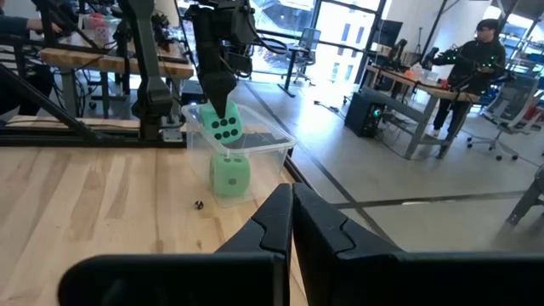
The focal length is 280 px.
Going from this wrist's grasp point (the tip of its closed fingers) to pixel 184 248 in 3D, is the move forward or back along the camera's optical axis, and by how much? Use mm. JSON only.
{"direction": "forward", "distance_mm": 368}

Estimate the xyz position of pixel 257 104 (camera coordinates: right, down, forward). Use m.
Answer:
(-0.179, -0.630, 3.897)

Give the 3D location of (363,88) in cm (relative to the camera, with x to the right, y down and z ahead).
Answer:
(125.7, -82.6, 373.7)

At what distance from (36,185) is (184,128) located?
40.5 cm

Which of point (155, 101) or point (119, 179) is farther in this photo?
point (155, 101)

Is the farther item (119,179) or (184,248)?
(119,179)

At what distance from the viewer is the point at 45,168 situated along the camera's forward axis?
59.4 cm

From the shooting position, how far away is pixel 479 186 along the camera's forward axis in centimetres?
291.4

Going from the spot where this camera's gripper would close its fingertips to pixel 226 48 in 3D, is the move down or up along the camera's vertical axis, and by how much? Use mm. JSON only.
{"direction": "up", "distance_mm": 226}

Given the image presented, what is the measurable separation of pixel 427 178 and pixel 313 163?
1261mm

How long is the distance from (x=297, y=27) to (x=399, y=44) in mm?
1970

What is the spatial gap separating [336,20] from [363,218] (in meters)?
4.17

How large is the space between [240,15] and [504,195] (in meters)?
3.54

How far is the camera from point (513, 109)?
377.8 cm

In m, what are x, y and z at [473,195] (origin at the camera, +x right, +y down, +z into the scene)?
(2.028, 0.456, 2.733)

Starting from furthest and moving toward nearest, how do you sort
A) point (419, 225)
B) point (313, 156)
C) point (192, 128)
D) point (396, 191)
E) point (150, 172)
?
point (313, 156) > point (396, 191) > point (419, 225) > point (150, 172) > point (192, 128)

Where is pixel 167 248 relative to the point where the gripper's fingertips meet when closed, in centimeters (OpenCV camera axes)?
(-18.8, 15.1, 36.1)

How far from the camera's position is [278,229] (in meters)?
0.07

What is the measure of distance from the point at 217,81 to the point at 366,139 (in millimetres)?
3270

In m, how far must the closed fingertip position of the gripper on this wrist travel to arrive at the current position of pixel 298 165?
2.48

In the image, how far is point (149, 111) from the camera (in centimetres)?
70.6

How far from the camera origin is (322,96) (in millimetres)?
4679

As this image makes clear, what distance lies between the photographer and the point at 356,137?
3514mm

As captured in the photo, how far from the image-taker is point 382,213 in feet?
7.09

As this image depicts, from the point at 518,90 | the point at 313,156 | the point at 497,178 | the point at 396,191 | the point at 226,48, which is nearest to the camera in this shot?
the point at 226,48

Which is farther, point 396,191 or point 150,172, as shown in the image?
point 396,191

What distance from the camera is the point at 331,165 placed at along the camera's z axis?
106.44 inches
